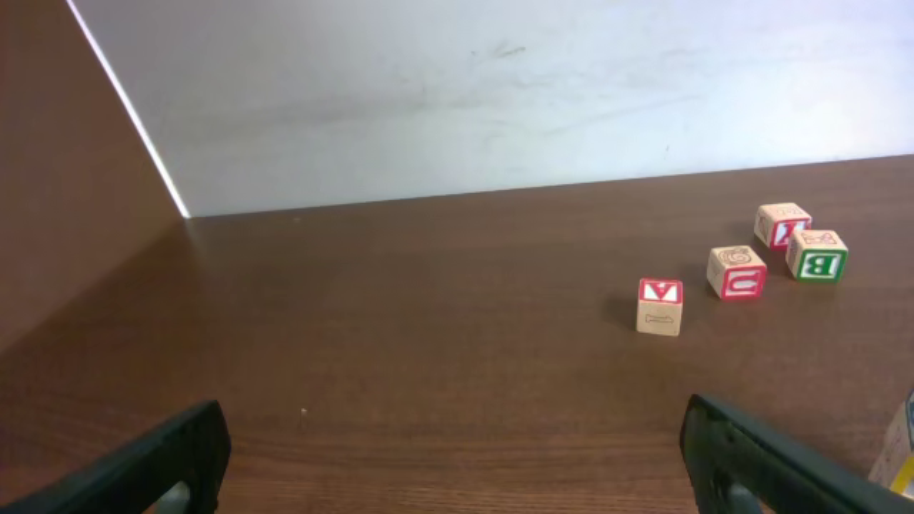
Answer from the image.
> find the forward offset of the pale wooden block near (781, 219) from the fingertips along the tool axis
310 mm
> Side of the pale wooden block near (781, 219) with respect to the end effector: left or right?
right
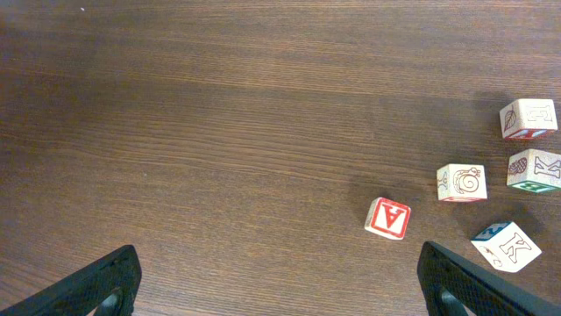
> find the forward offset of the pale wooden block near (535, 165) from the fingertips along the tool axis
157 mm
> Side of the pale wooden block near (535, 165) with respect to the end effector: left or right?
right
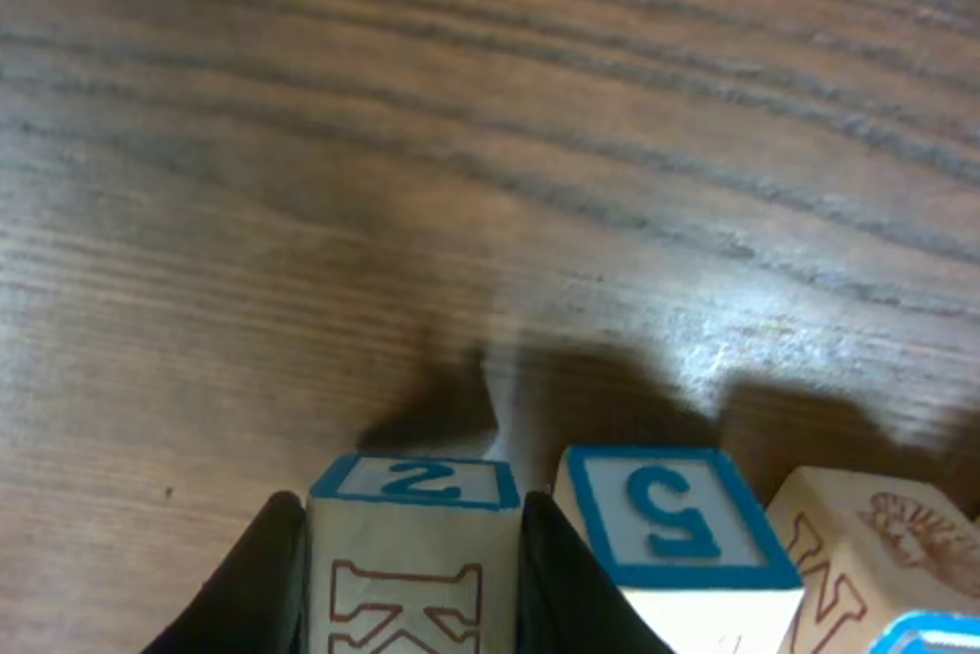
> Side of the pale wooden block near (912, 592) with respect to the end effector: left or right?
right
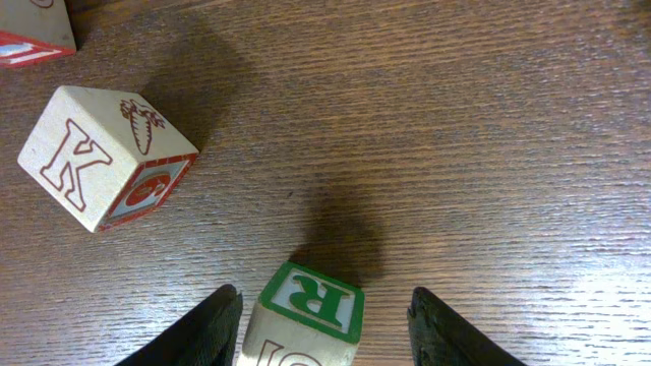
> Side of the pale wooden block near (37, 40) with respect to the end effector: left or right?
left
